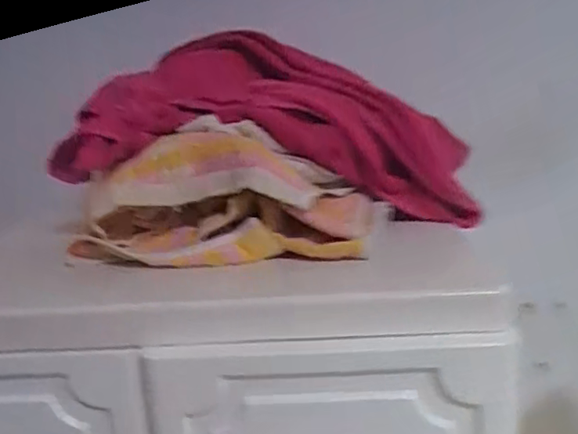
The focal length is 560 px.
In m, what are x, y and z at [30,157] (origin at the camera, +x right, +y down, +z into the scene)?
(-0.265, -0.061, 0.574)

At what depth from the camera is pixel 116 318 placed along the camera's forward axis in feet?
1.201

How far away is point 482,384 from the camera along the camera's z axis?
0.350m

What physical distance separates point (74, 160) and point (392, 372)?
32.9 cm

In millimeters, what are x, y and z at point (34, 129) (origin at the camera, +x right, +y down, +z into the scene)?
(-254, -87, 562)

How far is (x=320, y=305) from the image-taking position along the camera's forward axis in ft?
1.167

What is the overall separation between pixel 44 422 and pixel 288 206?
0.765 ft

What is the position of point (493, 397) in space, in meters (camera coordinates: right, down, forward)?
(0.129, 0.114, 0.354)

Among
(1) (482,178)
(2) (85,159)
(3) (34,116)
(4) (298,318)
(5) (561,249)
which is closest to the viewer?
(4) (298,318)

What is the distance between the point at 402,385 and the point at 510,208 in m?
0.388

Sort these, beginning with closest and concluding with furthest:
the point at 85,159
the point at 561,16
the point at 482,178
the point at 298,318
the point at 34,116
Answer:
1. the point at 298,318
2. the point at 561,16
3. the point at 85,159
4. the point at 34,116
5. the point at 482,178

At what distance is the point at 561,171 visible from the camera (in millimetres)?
624

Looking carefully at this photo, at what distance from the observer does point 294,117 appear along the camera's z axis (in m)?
0.479

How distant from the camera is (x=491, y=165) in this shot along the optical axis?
614mm

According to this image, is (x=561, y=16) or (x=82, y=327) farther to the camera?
(x=561, y=16)

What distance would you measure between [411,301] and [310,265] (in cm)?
10.5

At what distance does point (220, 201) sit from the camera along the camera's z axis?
1.489ft

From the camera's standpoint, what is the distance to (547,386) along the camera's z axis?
0.757 metres

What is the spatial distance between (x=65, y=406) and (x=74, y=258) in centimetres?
13.4

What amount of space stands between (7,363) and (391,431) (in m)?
0.263

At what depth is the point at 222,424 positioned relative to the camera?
0.371m

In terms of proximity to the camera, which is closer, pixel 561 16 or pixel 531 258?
pixel 561 16
